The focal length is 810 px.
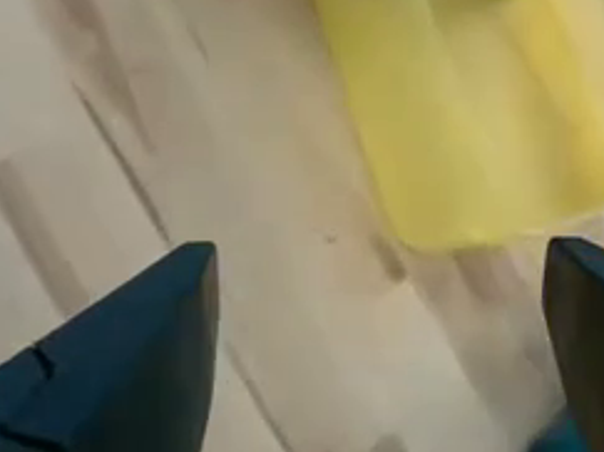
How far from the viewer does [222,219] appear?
305mm

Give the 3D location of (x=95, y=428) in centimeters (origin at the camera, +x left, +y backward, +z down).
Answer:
(1.6, -6.5, 1.5)

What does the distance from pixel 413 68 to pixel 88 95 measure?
4.77 inches

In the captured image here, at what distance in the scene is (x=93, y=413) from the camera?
0.214 feet

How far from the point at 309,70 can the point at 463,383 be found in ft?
0.48

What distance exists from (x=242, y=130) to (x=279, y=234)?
1.71 inches

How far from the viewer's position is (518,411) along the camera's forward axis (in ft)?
1.15

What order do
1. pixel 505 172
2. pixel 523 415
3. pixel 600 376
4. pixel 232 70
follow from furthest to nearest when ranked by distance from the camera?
pixel 505 172 > pixel 523 415 > pixel 232 70 > pixel 600 376

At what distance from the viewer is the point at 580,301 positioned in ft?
0.35

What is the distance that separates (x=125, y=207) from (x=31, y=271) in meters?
0.04

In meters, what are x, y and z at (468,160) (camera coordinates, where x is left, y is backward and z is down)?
(-0.061, -0.296, -0.024)

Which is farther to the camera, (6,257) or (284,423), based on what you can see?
(284,423)

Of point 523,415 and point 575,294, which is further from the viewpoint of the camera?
point 523,415

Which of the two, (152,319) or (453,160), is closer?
(152,319)

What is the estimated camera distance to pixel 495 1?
0.42 meters

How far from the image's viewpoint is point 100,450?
6.6 centimetres

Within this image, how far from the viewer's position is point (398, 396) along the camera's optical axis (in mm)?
323

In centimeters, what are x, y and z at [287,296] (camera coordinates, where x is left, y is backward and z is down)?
(0.5, -30.9, 2.6)

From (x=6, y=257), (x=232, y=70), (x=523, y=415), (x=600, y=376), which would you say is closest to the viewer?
(x=600, y=376)

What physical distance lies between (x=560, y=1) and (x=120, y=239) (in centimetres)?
29.8

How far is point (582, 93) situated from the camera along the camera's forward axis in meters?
0.43

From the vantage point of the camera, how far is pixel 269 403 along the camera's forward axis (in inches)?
11.61

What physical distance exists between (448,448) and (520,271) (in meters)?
0.09
